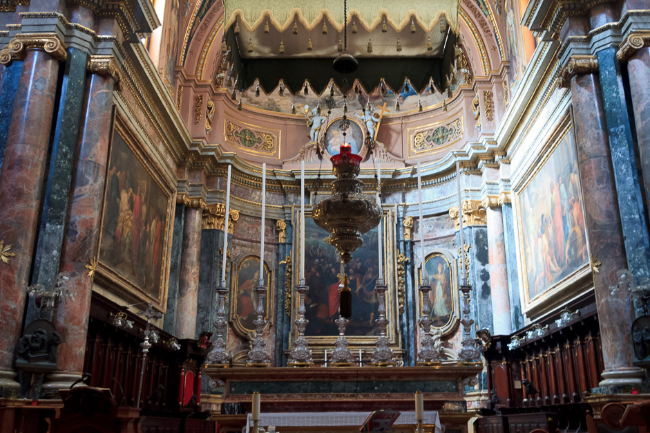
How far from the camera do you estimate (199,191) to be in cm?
1428

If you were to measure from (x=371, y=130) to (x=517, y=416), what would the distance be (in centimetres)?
805

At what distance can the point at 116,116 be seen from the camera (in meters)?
9.99

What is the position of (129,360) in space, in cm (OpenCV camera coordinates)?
(-320, 236, 1097)

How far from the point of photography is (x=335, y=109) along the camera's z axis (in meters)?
17.0

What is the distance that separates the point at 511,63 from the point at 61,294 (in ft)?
33.4

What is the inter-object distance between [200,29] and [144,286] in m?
6.17

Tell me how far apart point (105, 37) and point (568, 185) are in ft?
23.5

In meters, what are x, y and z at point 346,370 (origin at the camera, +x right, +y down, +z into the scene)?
(0.23, 1.60, 6.90)

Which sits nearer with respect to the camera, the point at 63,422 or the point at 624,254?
the point at 63,422

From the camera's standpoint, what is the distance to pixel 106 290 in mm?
9899

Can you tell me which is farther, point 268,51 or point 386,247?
point 386,247

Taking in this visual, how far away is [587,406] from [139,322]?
23.5ft

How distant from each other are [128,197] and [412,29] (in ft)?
17.4

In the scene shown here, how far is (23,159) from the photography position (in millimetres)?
8028

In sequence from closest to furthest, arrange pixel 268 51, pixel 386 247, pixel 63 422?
pixel 63 422 → pixel 268 51 → pixel 386 247

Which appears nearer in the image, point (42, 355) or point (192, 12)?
point (42, 355)

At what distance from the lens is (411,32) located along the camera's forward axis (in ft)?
31.8

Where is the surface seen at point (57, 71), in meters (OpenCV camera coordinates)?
(-3.49, -1.89, 8.62)

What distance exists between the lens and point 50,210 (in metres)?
8.15

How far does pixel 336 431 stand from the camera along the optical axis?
653 centimetres

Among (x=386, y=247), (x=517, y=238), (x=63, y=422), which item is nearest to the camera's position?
(x=63, y=422)

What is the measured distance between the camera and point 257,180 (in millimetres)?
15988
